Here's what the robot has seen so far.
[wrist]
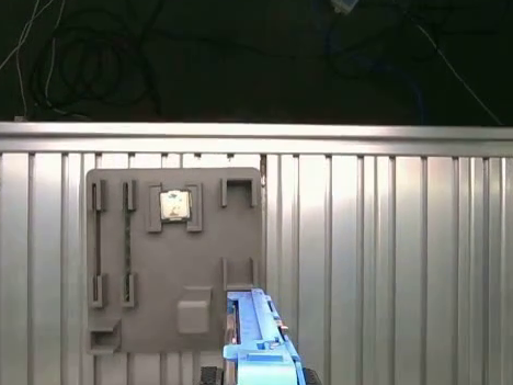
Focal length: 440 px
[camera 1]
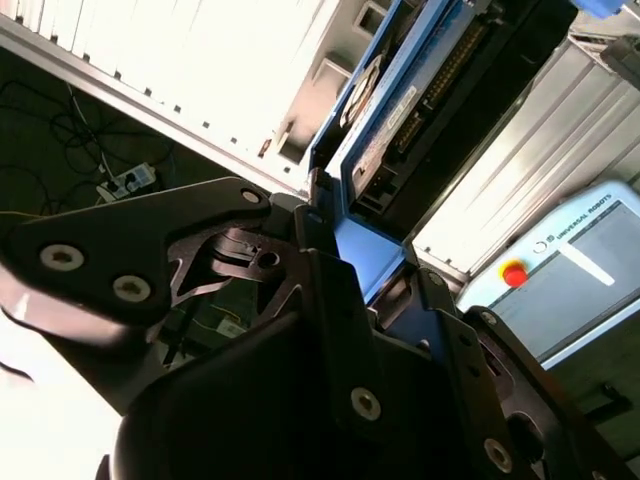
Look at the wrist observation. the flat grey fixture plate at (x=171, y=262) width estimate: 205mm
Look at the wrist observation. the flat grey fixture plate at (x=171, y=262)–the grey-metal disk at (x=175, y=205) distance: 69mm
